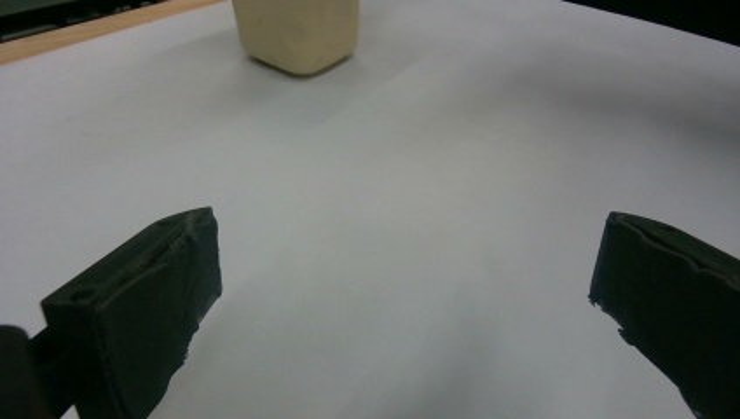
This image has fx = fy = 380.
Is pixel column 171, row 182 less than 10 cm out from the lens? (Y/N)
N

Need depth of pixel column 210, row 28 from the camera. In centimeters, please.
37.0 cm

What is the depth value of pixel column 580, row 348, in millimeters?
165 mm

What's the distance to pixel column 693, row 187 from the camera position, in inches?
9.7 in

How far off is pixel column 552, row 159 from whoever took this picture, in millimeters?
258 mm

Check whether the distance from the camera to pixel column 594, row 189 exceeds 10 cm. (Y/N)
Y

